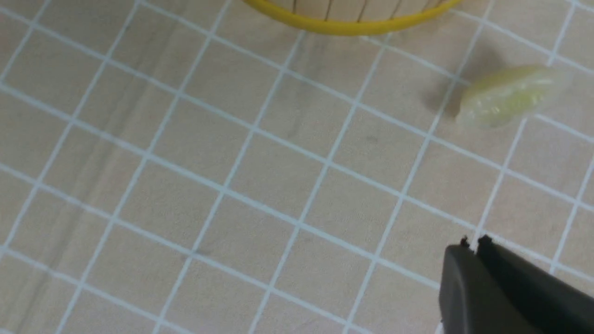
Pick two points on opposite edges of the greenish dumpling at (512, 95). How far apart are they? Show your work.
True size ≈ 3.1 cm
Opposite edges: (502, 70), (521, 116)
Size in pixels = √((521 − 502)² + (116 − 70)²) = 50 px
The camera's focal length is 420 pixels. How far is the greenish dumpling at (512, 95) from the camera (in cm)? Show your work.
Distance = focal length × true size ÷ size in pixels = 420 × 3.1 ÷ 50 = 26.0 cm
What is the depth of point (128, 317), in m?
0.24
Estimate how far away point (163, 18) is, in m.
0.26
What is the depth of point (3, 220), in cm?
24.2
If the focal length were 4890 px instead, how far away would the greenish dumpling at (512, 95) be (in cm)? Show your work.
Distance = focal length × true size ÷ size in pixels = 4890 × 3.1 ÷ 50 = 303.2 cm
